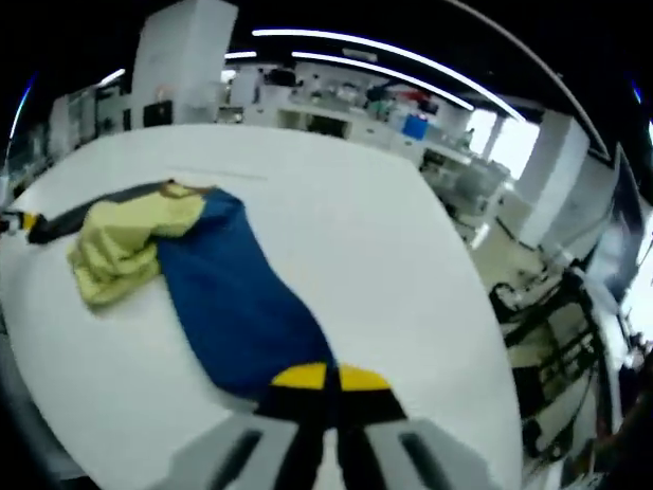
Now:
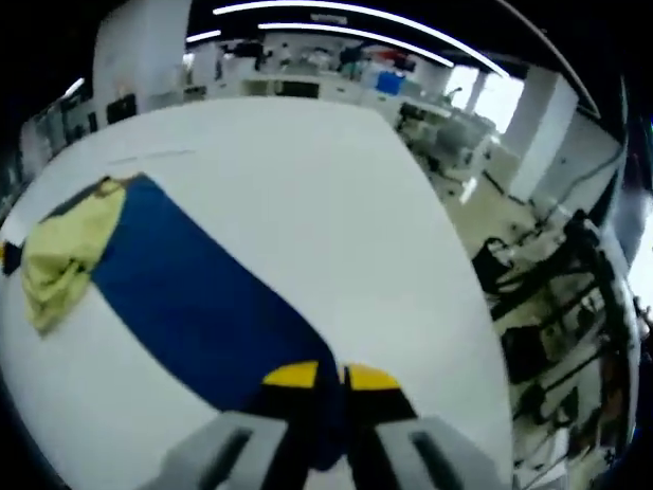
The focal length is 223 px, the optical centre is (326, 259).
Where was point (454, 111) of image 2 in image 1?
[472, 158]
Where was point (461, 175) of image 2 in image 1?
[475, 221]
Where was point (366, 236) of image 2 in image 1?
[418, 274]
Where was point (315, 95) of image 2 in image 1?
[342, 134]
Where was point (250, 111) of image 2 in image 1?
[300, 147]
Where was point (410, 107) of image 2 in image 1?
[431, 152]
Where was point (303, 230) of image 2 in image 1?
[375, 265]
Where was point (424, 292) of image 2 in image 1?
[459, 316]
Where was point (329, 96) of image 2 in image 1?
[359, 137]
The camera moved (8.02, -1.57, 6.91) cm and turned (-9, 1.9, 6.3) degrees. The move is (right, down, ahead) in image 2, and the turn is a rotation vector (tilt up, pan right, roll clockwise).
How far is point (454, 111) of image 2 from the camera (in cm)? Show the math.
Match in image 1: (472, 158)
Lens distortion: too large to triangulate
Depth ~ 171.7 cm
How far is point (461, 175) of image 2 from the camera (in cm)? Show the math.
Match in image 1: (475, 221)
Lens distortion: too large to triangulate
Depth ~ 218.2 cm
